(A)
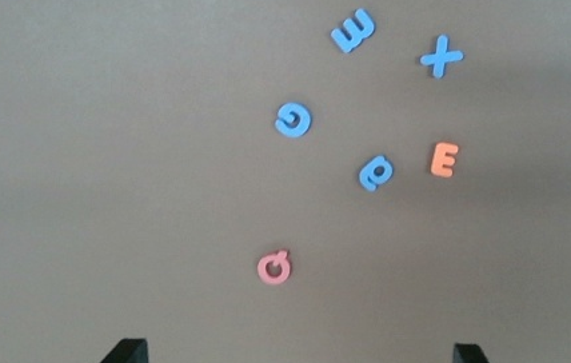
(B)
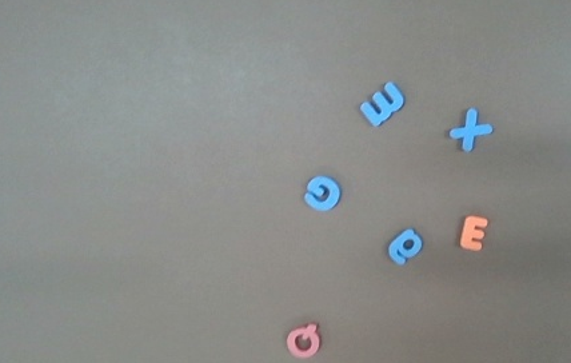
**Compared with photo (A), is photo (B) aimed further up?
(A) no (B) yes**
(B) yes

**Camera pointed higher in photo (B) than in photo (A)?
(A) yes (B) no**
(A) yes

